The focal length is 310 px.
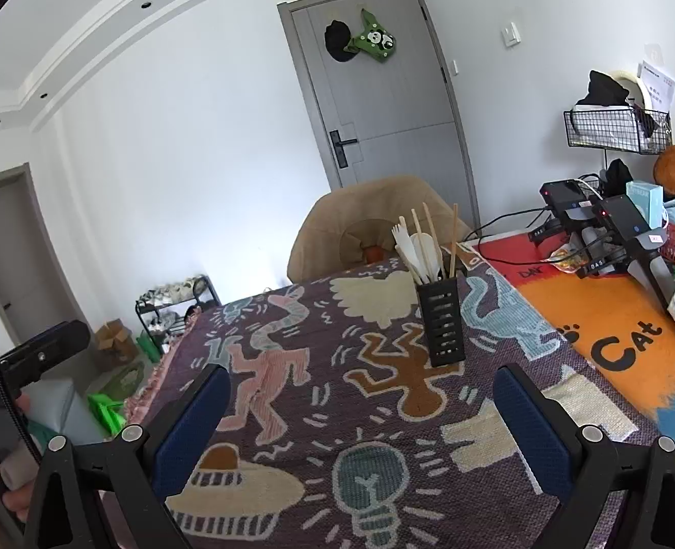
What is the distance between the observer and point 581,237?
1.427 ft

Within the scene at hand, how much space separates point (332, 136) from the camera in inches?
67.17

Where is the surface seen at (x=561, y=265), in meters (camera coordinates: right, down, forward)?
(0.403, -0.017, 0.465)

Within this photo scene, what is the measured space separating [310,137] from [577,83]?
1.438 metres

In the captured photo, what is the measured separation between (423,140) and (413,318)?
1.535 m

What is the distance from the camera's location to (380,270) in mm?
688

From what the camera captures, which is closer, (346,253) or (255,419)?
(255,419)

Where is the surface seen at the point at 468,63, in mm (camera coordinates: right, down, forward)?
(628, -1050, 1201)

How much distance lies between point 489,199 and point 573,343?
58.31 inches

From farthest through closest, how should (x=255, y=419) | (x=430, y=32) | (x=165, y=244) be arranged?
(x=165, y=244), (x=430, y=32), (x=255, y=419)

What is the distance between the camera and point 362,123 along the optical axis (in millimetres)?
1670

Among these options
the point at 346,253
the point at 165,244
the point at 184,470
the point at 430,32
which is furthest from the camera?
the point at 165,244

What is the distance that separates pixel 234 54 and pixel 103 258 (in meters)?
1.823

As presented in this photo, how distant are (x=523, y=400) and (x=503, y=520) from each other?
200 millimetres

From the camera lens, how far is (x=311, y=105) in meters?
1.631

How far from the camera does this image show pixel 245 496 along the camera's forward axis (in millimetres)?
266

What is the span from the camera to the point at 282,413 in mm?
378

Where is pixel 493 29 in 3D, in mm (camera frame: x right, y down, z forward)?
(596, -981, 847)

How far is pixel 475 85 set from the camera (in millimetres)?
1245

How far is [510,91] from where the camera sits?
958 mm

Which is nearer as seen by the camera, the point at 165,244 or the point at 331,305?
the point at 331,305

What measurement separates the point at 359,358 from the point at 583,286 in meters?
0.388

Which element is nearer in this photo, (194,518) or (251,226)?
(194,518)
